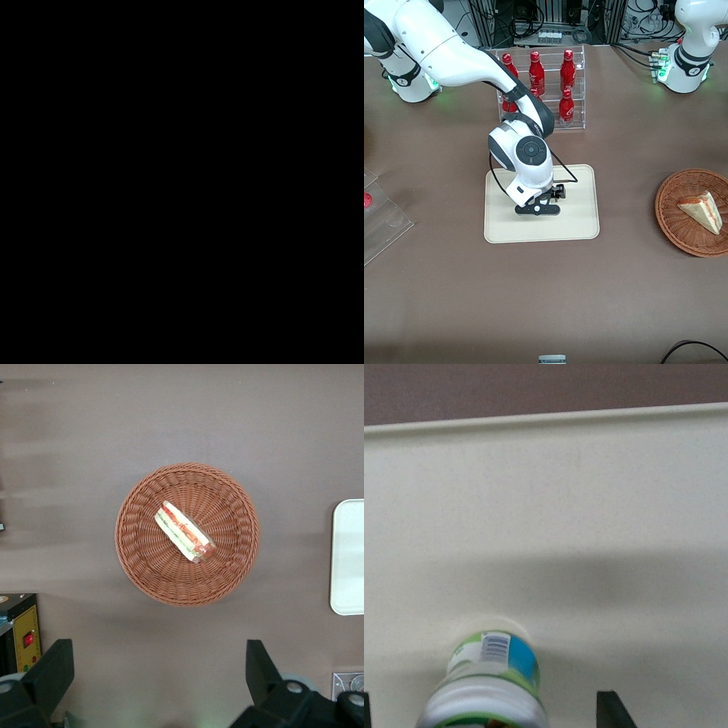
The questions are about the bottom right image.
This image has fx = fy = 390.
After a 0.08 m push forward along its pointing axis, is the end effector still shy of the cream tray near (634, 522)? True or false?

false

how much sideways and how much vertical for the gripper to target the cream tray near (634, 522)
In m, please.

0.076 m to the right, 0.068 m up

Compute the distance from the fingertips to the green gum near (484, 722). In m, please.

0.020 m

